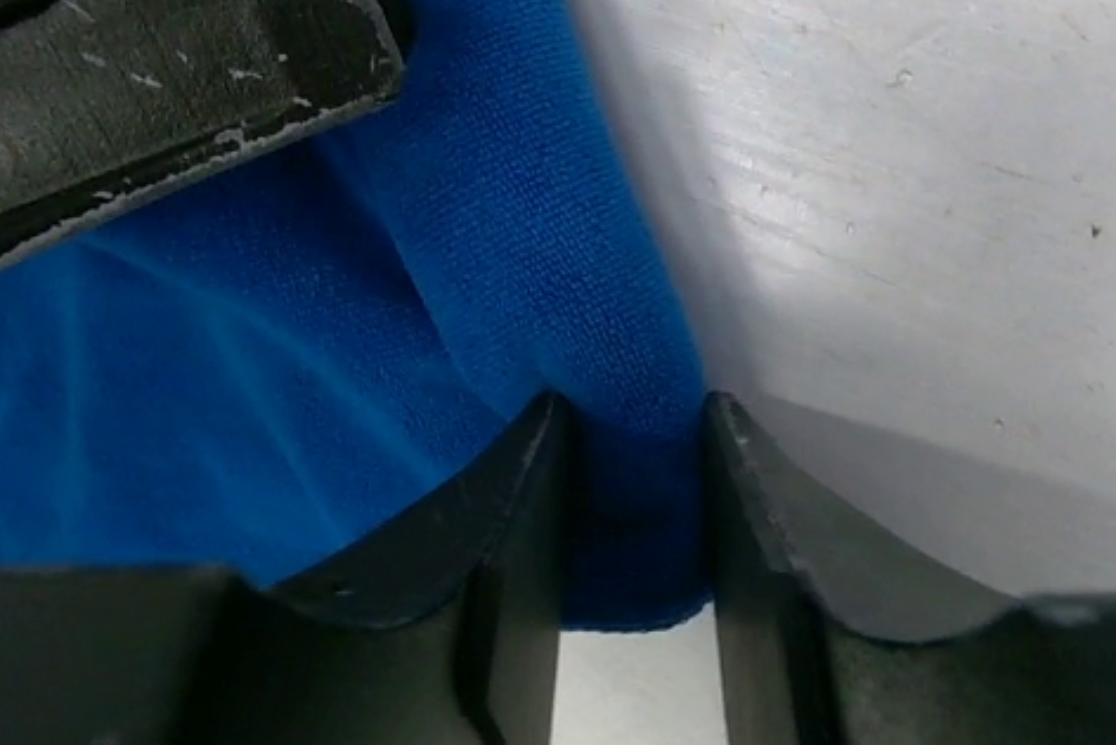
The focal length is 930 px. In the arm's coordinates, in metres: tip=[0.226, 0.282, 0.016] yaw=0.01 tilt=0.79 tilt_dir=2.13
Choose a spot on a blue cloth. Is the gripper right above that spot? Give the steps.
Blue cloth: at (239, 372)
Spot straight below the gripper: (636, 415)
Gap right in the picture ~ -0.078 m
Gap up in the picture ~ -0.001 m
Picture right, in the arm's axes = (cos(yaw), sin(yaw)) = (cos(0.01), sin(0.01)) = (1.000, 0.010)
Picture up, in the arm's axes = (-sin(yaw), cos(yaw)) = (-0.010, 1.000)
Move = gap right * picture right + gap up * picture up = -0.078 * (1.000, 0.010) + (-0.001) * (-0.010, 1.000) = (-0.078, -0.002) m
New position = tip + move = (0.226, 0.282) + (-0.078, -0.002) = (0.148, 0.280) m
Distance to move = sqrt((-0.078)**2 + (-0.002)**2) = 0.078 m
Lined up (within 0.02 m)? 0.078 >= 0.02, so no
